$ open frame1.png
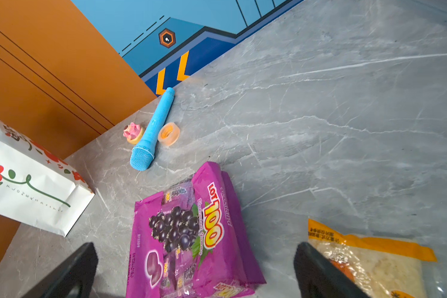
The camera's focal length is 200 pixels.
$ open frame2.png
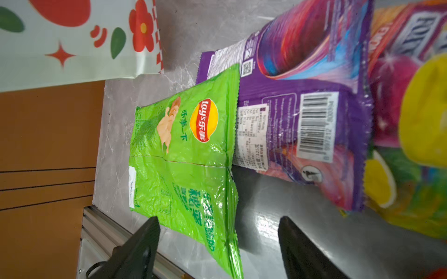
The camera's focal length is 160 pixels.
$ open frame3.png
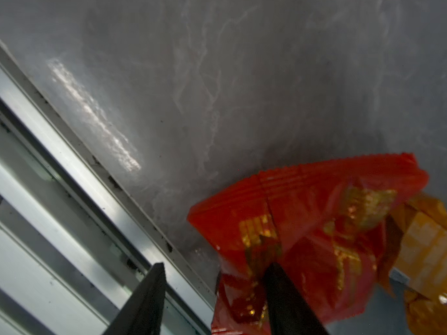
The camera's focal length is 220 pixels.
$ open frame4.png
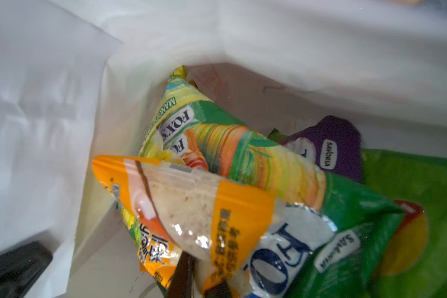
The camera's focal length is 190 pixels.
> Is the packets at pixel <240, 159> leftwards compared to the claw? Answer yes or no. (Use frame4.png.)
no
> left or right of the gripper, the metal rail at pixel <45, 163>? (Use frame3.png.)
Left.
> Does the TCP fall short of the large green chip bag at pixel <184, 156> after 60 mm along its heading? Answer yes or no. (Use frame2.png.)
yes
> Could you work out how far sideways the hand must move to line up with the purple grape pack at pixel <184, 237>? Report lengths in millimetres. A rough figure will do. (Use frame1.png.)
About 9 mm left, I think.
